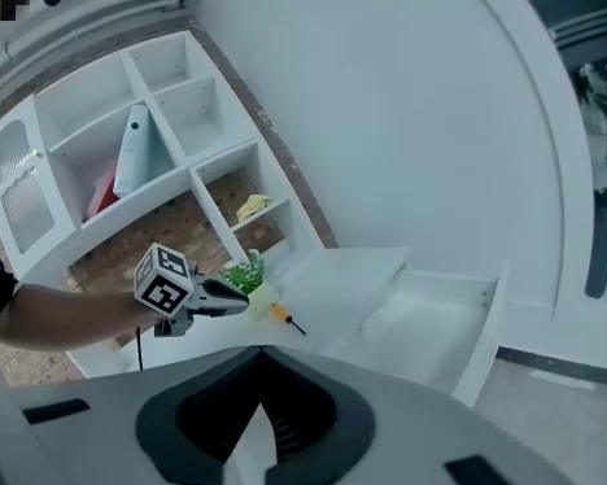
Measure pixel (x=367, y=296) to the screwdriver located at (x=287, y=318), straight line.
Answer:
~18.5 cm.
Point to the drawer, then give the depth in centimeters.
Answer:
(x=429, y=318), 40.5 cm
